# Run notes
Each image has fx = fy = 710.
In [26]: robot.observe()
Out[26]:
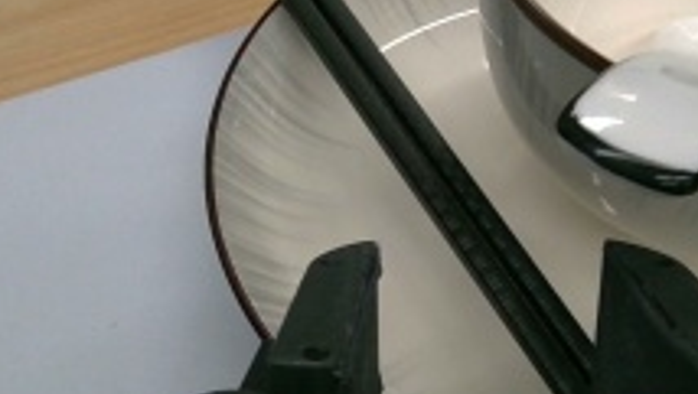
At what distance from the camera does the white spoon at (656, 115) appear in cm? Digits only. 7.7
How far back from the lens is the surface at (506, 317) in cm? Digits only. 10.9
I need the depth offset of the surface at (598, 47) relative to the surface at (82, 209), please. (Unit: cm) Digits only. -2.9
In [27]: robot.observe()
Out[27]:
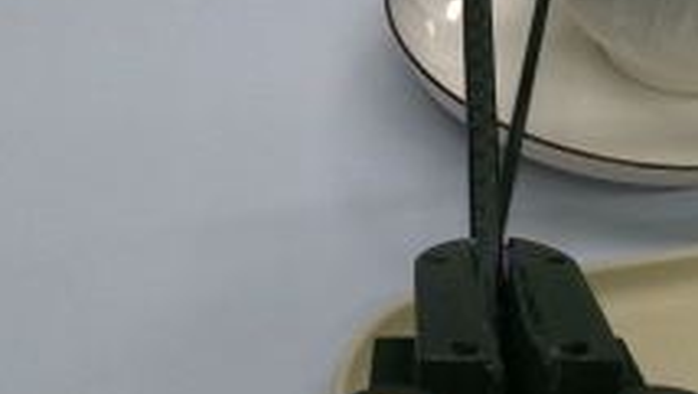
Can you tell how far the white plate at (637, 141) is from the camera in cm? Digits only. 24.4
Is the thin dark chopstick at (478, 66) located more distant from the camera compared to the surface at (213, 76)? No
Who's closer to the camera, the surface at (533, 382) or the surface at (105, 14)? surface at (533, 382)
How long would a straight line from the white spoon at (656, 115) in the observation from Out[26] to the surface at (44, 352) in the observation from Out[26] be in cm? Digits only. 14.3
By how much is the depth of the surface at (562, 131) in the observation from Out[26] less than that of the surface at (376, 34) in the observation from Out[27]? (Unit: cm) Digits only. 23.1
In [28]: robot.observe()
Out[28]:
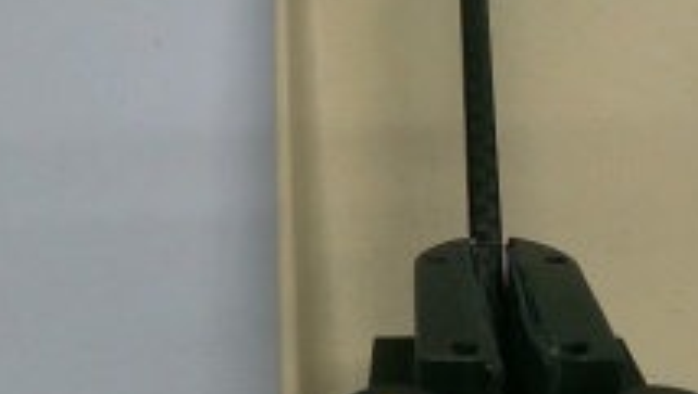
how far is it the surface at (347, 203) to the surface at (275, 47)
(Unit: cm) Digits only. 3.6
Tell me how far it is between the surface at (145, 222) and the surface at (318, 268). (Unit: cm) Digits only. 3.5
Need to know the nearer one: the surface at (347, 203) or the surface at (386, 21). surface at (347, 203)
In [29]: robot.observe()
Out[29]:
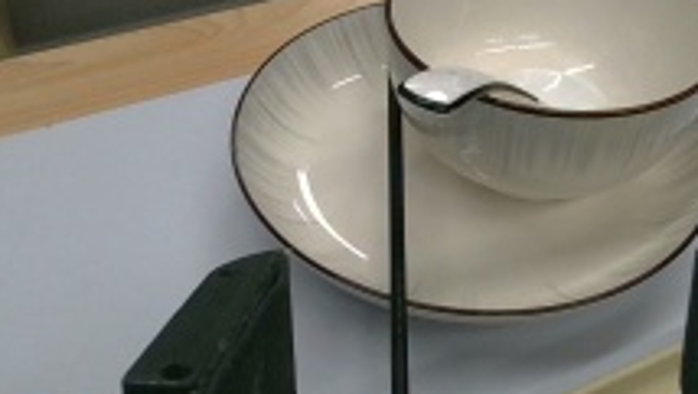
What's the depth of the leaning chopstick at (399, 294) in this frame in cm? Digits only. 20.8
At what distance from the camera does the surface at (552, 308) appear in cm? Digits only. 20.4
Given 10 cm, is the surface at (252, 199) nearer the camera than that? No
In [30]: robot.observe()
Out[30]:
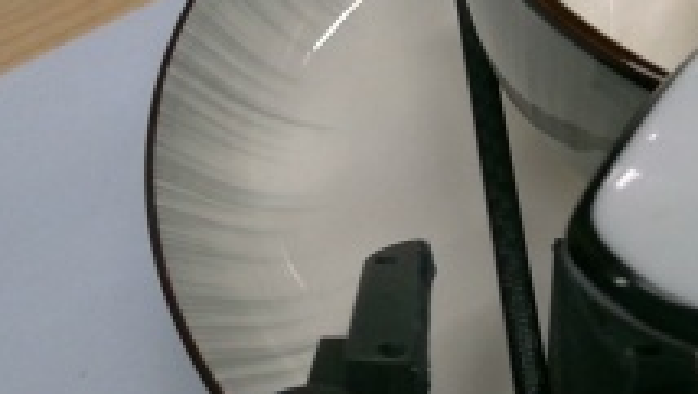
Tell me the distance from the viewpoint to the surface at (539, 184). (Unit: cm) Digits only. 14.0
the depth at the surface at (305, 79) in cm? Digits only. 15.5
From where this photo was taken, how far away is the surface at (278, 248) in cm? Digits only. 13.5
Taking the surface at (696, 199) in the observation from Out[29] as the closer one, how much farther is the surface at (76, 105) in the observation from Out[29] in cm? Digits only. 13.2
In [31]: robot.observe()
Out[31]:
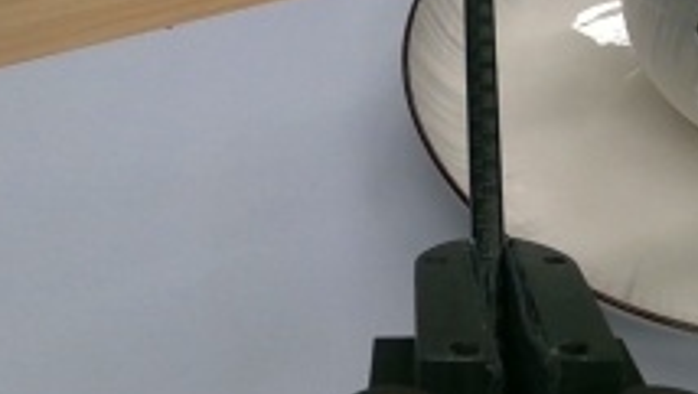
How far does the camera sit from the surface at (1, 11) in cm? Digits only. 31.9
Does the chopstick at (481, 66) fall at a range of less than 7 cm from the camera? No
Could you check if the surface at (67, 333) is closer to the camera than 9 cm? No
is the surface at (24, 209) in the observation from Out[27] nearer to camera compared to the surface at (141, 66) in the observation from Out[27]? Yes
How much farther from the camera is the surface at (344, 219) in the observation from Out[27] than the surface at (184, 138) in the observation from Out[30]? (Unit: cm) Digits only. 10.0
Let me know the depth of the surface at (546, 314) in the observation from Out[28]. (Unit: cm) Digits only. 8.2
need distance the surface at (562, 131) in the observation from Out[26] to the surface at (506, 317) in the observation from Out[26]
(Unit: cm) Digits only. 4.2
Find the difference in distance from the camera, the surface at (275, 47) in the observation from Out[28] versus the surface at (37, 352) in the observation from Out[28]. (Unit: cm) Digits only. 2.6
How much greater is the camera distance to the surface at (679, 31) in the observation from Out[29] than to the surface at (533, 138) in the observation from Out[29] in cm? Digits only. 4.2
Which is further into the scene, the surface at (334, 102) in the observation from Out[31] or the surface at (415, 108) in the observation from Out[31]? surface at (334, 102) in the observation from Out[31]
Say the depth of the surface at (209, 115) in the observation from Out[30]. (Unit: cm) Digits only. 14.1
